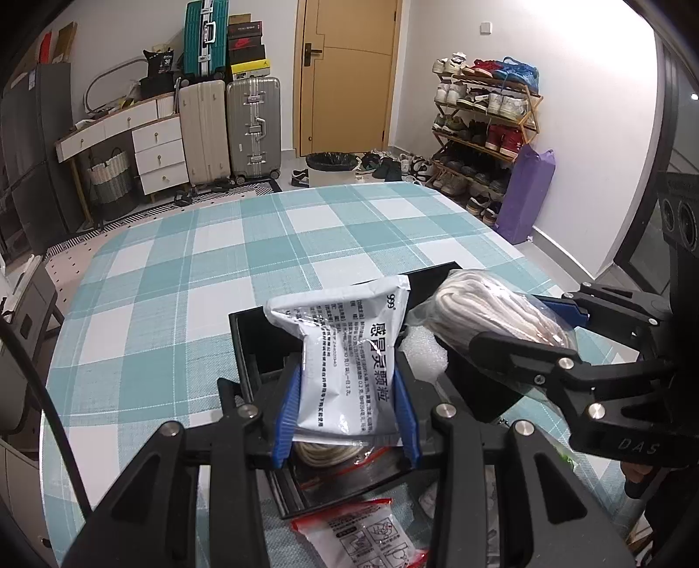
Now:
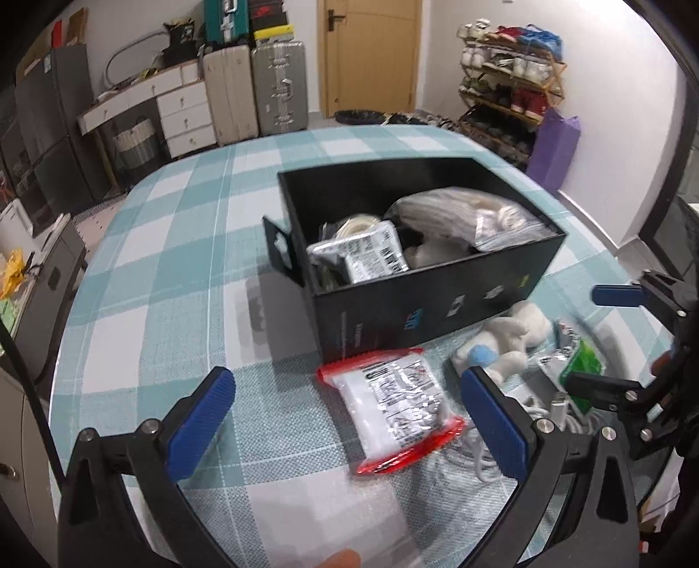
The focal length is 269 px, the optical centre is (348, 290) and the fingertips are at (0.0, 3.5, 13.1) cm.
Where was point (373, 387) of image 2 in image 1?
[343, 543]
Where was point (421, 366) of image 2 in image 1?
[388, 522]
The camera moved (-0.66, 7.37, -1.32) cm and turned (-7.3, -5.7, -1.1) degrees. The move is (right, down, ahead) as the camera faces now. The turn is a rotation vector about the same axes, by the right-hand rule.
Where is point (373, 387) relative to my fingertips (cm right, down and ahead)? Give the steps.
Match in image 1: (343, 543)
Lens distortion: too large to triangulate
Estimated depth: about 12.5 cm
Right of the camera: about 1.2 cm
Down from the camera: about 4.7 cm
From the fingertips = (right, down, depth) - fingertips = (1.2, 4.7, 12.5) - (0.0, 3.5, 13.1) = (1.2, 1.2, -0.6) cm
Would the fingertips close on that exact spot? maybe
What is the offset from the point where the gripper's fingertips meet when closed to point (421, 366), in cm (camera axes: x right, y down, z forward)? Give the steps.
Match in image 1: (388, 522)
Lens distortion: too large to triangulate
Estimated depth: about 13.2 cm
Right of the camera: about 3.8 cm
Down from the camera: about 3.9 cm
From the fingertips = (right, down, depth) - fingertips = (3.8, 3.9, 13.2) - (0.0, 3.5, 13.1) = (3.8, 0.4, 0.1) cm
Would the fingertips close on that exact spot? maybe
